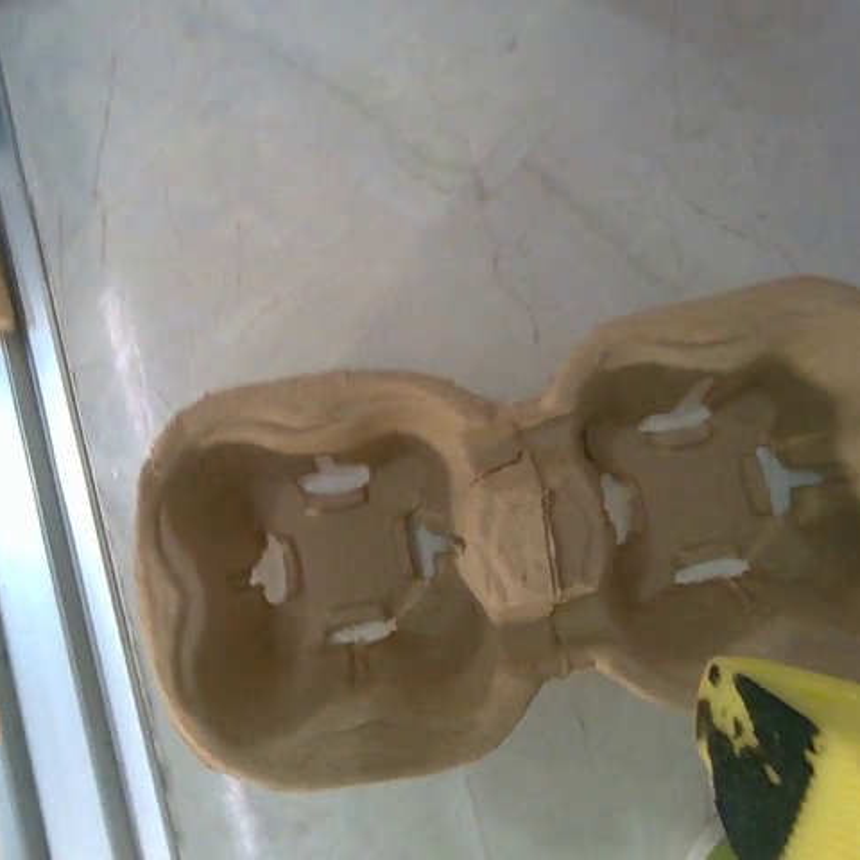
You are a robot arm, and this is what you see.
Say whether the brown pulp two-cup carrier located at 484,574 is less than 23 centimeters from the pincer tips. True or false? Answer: true
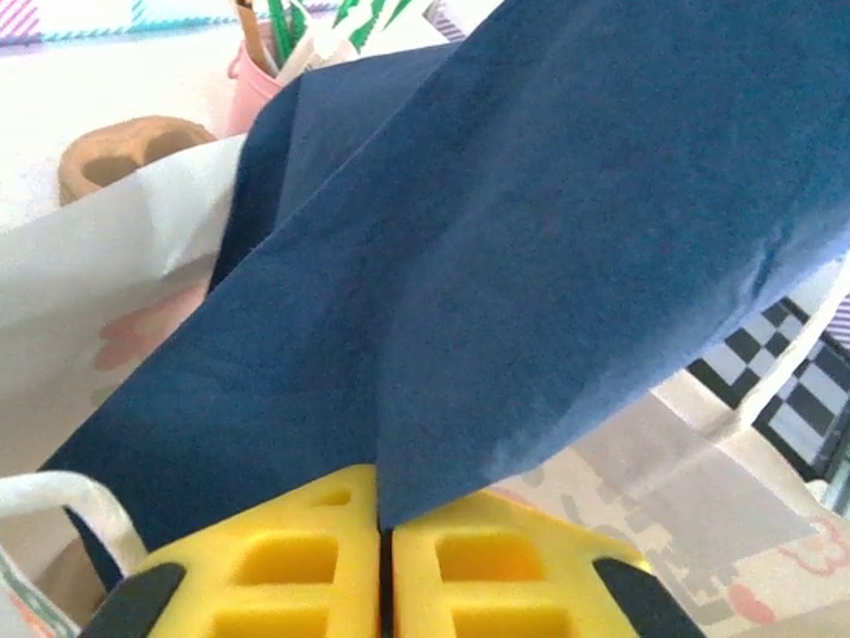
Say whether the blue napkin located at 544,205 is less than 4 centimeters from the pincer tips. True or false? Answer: false
